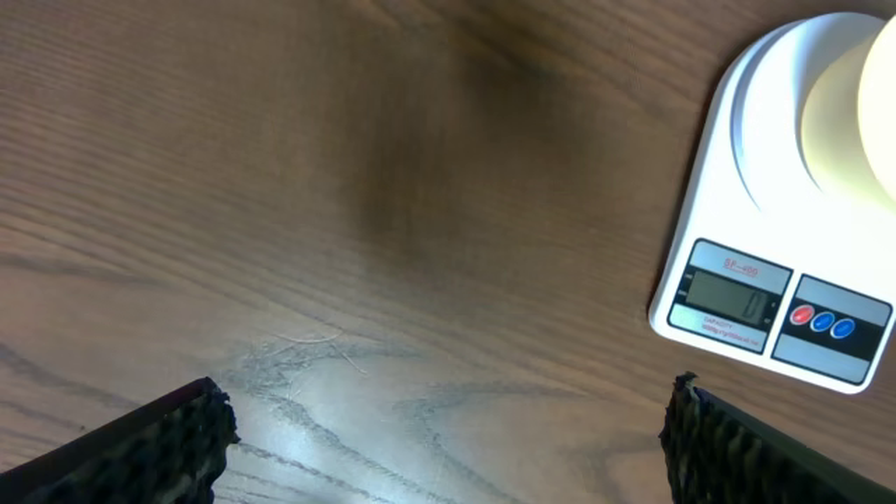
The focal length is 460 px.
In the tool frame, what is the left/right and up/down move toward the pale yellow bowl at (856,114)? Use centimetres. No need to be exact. Right: 19 cm, up: 4 cm
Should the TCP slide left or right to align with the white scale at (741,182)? Right
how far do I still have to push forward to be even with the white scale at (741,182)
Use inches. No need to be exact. 7 in
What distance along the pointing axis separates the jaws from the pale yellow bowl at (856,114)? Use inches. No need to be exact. 6 in
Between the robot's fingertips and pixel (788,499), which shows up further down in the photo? Pixel (788,499)
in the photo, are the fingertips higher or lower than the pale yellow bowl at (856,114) Lower
